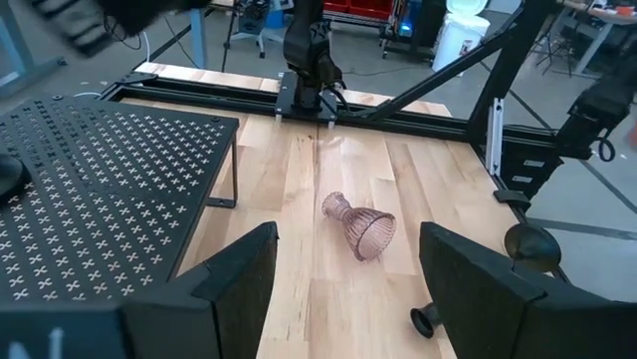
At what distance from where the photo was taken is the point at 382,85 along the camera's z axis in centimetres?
298.0

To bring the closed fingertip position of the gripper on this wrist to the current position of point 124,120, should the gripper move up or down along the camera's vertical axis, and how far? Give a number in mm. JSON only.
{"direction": "up", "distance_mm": 83}

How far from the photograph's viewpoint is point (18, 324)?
3.5 centimetres

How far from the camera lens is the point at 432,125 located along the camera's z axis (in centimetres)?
69.6

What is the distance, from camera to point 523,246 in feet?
1.325

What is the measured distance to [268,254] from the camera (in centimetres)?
9.1

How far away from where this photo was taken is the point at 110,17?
0.241m

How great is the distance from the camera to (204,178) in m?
0.279

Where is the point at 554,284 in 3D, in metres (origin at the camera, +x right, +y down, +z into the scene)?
(0.047, 0.021, 0.064)

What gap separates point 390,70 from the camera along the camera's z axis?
3337mm

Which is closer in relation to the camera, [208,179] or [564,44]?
[208,179]

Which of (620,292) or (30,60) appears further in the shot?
(30,60)

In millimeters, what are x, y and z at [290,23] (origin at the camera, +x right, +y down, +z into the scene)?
(-55, -279, 565)

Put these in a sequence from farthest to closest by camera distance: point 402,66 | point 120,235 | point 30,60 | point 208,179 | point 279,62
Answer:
point 402,66 > point 279,62 > point 30,60 > point 208,179 > point 120,235

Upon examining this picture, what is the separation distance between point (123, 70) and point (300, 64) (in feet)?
8.459

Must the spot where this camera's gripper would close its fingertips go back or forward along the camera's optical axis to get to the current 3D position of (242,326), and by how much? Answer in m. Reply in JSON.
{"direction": "back", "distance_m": 0.037}

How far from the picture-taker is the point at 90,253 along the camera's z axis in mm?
208

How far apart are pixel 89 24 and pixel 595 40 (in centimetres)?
521.3

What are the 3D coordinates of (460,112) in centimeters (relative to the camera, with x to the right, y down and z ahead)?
(120.5, -60.7, 277.9)

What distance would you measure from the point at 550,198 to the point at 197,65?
2444mm

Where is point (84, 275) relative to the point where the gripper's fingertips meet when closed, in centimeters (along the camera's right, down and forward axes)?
(-15.5, 3.8, 8.6)

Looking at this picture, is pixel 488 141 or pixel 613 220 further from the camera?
pixel 613 220

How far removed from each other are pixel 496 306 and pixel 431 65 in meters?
3.974

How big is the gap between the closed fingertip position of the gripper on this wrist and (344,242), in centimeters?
32.3

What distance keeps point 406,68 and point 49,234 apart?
3.626 m

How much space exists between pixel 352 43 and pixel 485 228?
3773 millimetres

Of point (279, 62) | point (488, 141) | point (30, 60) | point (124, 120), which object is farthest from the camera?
point (279, 62)
